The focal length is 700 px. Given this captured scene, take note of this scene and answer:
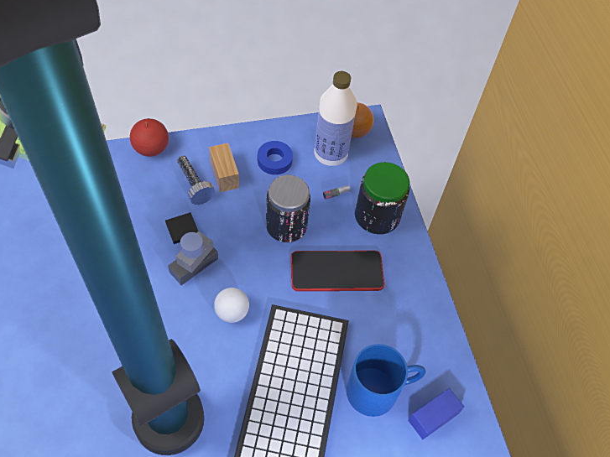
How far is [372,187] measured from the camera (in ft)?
3.862

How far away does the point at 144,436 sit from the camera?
101.4 cm

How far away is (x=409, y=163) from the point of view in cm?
216.0

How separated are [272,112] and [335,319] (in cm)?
120.8

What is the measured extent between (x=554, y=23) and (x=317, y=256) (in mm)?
563

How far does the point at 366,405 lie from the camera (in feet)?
3.449

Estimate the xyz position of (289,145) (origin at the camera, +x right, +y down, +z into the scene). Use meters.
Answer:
(-0.031, -0.161, 1.361)

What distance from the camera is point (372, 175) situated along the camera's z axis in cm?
119.0

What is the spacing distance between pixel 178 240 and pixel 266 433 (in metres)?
0.374

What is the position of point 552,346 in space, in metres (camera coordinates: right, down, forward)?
(0.482, 0.230, 1.371)

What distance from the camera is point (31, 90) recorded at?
47.1 cm

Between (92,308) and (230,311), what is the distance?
23.4cm

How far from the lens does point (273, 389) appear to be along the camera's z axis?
108.2 cm

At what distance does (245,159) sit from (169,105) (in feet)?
3.211

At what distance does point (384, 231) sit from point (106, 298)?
656 mm

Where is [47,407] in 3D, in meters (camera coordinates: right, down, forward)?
(-0.391, 0.271, 1.063)

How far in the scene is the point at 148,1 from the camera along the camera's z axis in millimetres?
2474

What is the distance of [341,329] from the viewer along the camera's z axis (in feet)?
3.761
